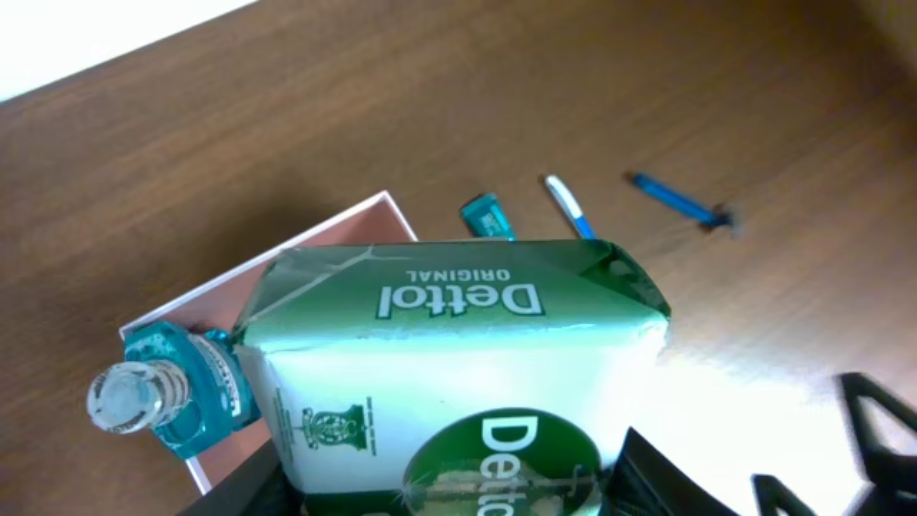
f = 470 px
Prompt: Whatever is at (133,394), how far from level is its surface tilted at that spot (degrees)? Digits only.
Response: 1

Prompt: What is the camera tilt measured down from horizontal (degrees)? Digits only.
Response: 75

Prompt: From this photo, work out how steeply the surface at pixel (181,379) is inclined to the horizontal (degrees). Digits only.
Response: 90

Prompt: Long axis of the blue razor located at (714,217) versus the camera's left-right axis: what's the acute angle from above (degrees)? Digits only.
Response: 17

